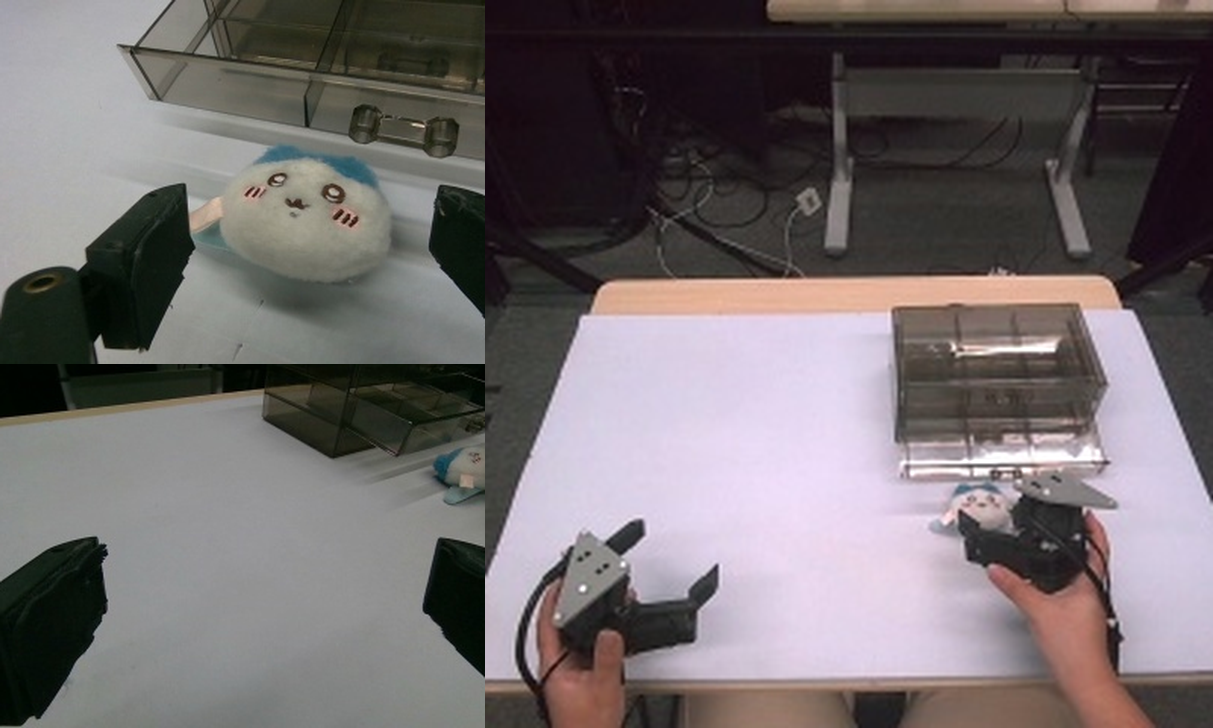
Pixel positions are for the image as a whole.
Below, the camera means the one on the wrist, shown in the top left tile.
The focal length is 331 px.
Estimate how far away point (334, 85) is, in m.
0.111
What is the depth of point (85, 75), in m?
0.232
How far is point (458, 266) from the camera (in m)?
0.080
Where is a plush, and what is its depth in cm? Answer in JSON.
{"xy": [305, 223], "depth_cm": 11.0}
